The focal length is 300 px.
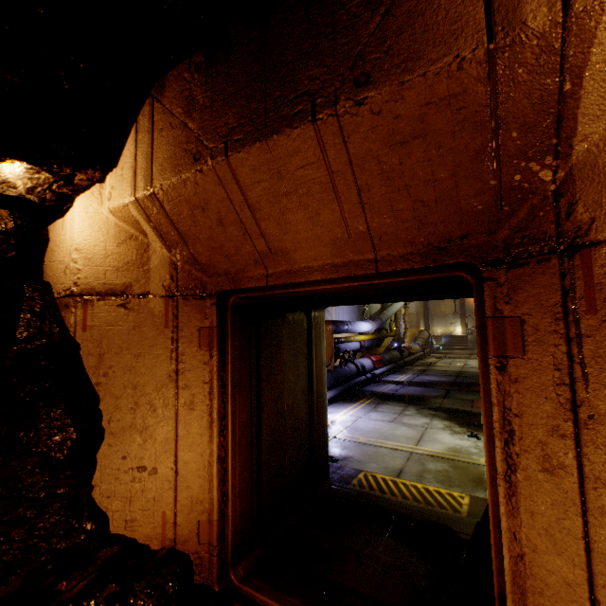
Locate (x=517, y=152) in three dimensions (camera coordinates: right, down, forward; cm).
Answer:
(93, -65, 131)

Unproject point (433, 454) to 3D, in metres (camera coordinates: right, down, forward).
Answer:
(2.20, 2.55, 5.12)

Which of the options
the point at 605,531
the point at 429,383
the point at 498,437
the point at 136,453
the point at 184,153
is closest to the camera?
the point at 605,531

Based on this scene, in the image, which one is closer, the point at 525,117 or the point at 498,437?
the point at 525,117

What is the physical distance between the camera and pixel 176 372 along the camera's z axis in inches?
101

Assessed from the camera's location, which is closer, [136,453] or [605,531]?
[605,531]

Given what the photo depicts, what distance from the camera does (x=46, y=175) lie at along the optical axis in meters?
2.33

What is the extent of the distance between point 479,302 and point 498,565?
4.45ft

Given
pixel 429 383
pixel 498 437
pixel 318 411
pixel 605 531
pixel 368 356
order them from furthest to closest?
pixel 368 356, pixel 429 383, pixel 318 411, pixel 498 437, pixel 605 531

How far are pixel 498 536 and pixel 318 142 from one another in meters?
2.25

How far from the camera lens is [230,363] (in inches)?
103

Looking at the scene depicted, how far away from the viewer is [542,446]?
1.35m

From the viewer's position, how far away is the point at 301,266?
2.16 metres

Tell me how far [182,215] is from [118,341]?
1187mm

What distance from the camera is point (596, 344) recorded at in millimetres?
1177

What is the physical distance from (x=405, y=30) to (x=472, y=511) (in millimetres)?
4363

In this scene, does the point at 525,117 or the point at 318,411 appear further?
the point at 318,411

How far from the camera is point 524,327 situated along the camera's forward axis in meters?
1.43

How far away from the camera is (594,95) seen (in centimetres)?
112

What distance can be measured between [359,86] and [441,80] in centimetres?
36

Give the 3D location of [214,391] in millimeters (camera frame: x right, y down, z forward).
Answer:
(-740, 740, 2533)

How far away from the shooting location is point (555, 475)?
4.27ft

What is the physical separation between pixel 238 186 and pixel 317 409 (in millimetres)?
2914
